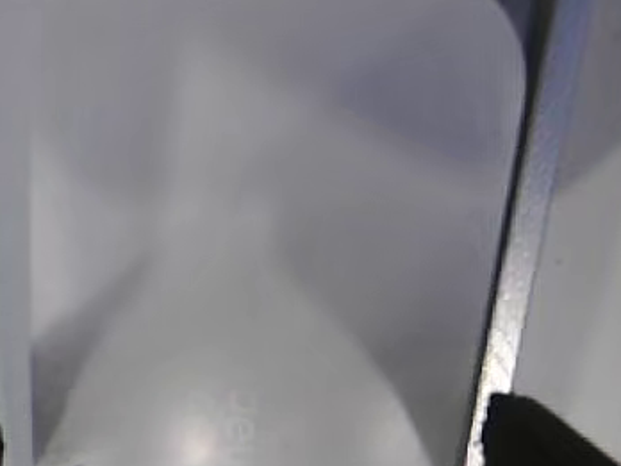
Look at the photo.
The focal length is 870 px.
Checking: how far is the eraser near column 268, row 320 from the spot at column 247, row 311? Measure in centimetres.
0.3 cm
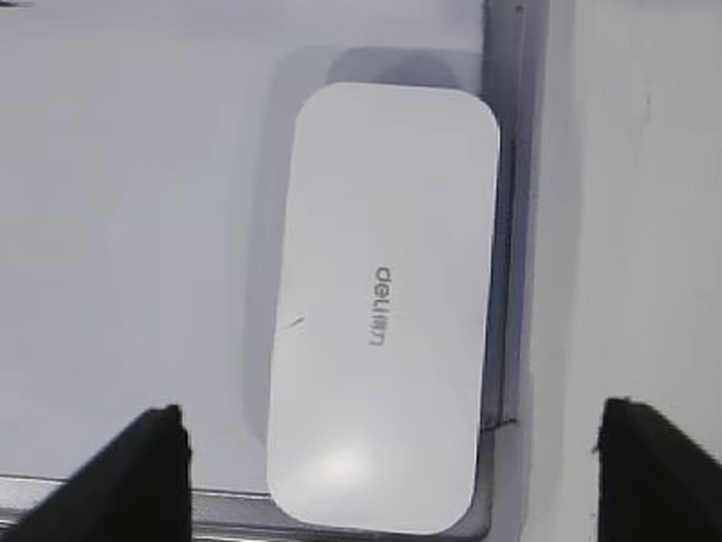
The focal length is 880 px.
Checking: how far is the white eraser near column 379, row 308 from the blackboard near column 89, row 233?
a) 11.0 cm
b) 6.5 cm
a
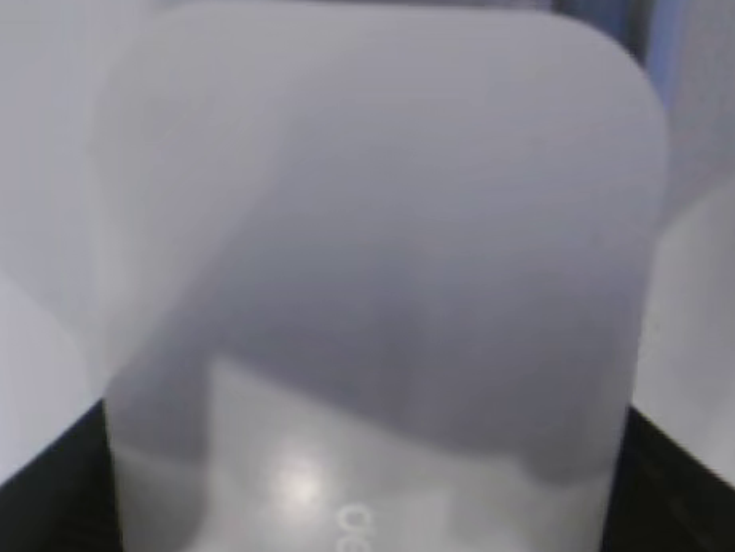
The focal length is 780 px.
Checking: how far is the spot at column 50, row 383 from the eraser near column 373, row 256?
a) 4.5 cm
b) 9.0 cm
b
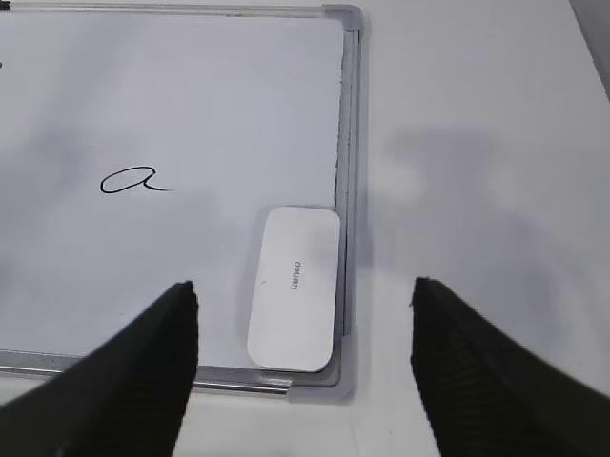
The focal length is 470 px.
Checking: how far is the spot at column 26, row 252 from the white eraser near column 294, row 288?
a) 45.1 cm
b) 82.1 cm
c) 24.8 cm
c
